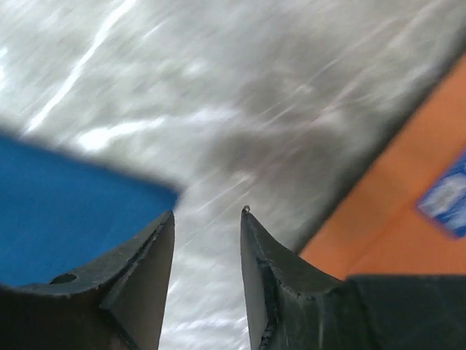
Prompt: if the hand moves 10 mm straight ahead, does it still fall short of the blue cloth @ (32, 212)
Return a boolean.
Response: True

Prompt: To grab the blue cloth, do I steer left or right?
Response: Left

